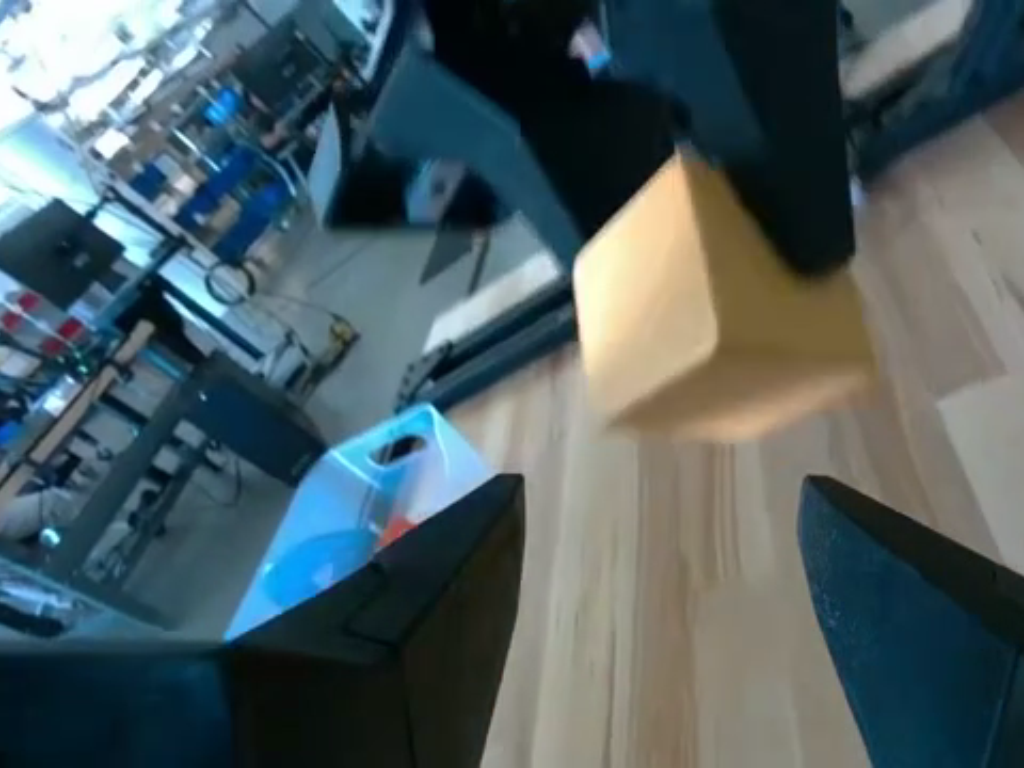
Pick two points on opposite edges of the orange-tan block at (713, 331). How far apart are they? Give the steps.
True size: about 2.9 cm
Endpoints: (638, 427), (774, 255)
Size in pixels = sqrt((774 - 638)^2 + (427 - 255)^2) = 219 px
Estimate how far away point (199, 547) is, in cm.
355.8
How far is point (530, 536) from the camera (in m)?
0.441
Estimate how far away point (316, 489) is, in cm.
50.2
